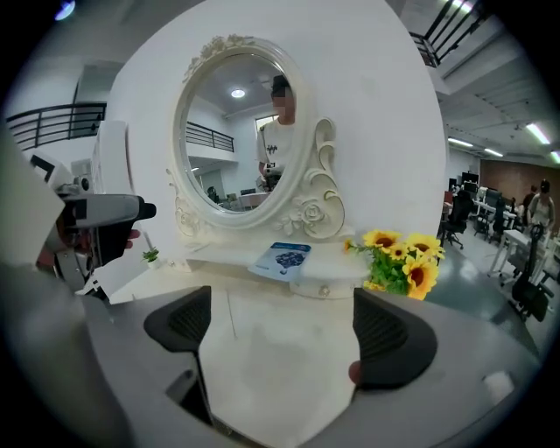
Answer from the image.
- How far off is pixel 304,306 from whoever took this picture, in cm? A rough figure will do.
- 28 cm.
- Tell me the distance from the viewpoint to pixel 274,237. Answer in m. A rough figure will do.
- 0.41 m.
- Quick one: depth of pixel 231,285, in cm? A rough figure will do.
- 37 cm.
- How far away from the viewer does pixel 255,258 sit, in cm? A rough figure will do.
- 34 cm.
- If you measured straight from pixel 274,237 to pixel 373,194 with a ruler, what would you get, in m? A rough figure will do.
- 0.30 m.
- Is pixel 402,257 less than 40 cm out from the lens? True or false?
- True.
